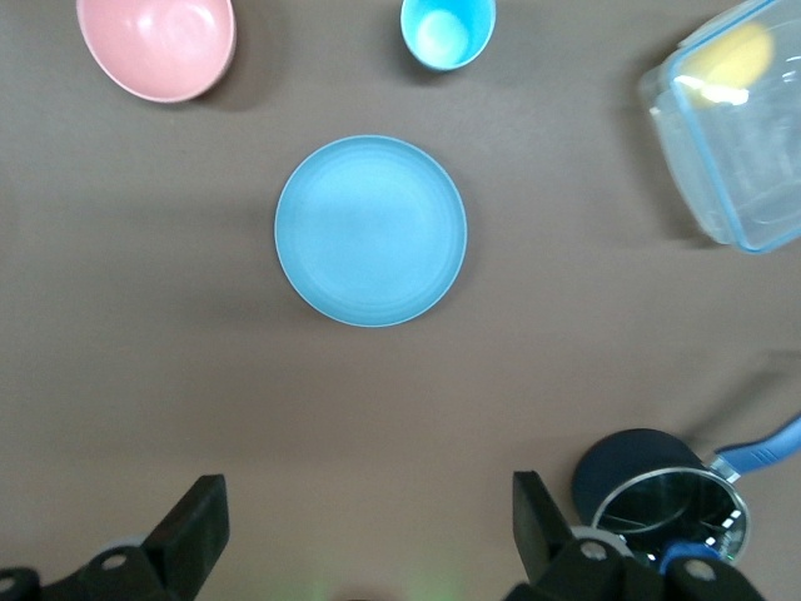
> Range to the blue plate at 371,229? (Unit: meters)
0.523
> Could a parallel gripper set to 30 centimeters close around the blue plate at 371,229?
Yes
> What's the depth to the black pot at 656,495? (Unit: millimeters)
552
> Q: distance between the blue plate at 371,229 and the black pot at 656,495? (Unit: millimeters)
444
